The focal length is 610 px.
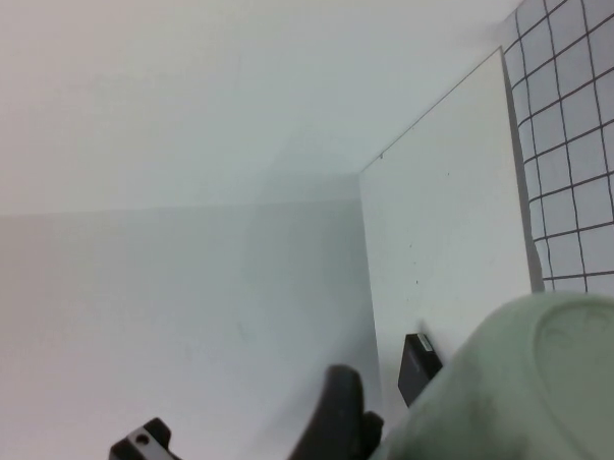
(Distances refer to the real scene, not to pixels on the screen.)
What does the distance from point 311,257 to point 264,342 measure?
195 millimetres

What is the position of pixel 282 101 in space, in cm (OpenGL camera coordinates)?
(-3.0, 15.9, -76.3)

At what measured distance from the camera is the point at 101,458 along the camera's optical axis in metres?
1.090

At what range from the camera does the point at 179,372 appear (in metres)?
1.161

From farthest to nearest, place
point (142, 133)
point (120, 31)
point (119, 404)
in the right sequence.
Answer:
point (119, 404) > point (142, 133) > point (120, 31)

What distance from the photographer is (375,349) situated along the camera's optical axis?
1.264 meters

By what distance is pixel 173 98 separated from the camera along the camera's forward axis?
715 mm

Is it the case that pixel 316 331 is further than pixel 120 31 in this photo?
Yes

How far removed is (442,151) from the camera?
2.724 feet

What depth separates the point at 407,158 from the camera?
3.122ft

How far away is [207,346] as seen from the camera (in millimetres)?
1182

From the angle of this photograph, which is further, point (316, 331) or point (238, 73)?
point (316, 331)

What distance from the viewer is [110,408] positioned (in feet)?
3.639

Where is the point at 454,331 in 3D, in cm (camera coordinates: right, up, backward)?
(19.7, -13.6, -82.5)

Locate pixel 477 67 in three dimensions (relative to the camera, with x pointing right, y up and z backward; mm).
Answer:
(196, 187, -721)

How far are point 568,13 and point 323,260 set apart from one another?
801 millimetres

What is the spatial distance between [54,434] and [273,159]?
0.617 metres

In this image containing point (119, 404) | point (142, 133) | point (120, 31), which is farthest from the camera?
point (119, 404)

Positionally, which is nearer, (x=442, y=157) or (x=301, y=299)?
(x=442, y=157)

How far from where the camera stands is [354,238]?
50.53 inches

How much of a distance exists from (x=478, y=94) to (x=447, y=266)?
0.234m

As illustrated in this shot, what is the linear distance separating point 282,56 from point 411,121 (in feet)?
1.012

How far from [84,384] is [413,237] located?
0.643m
